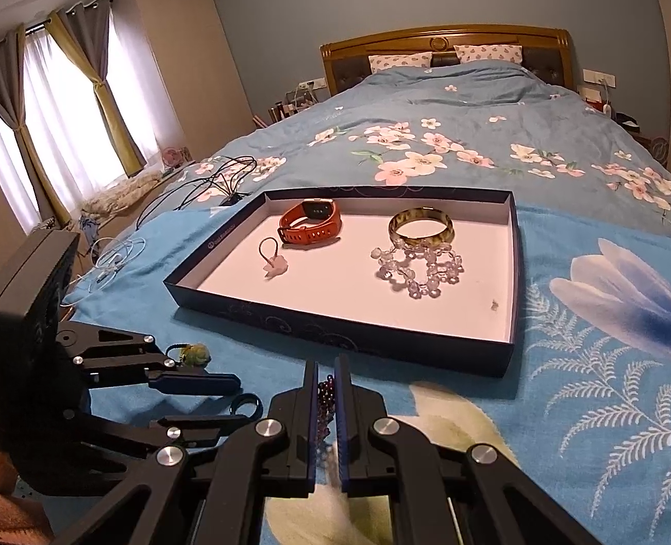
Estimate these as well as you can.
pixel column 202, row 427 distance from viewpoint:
15.1 cm
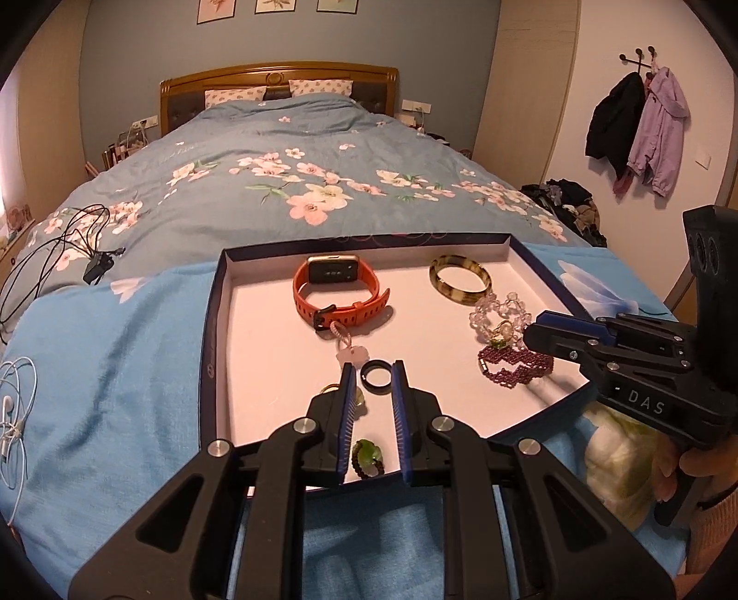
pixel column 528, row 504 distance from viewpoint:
4.4 cm
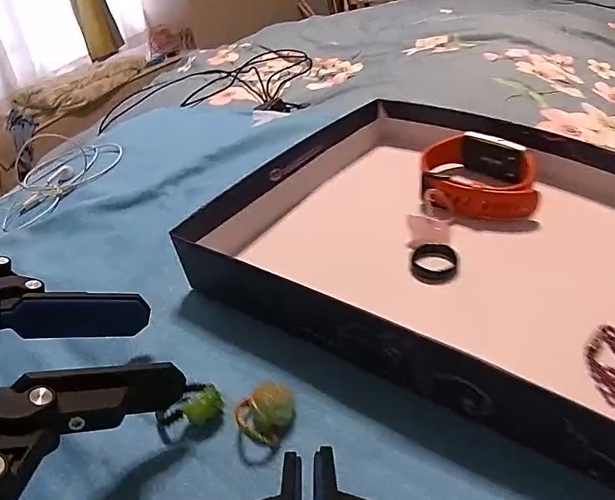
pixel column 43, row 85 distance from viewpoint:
190.1 cm
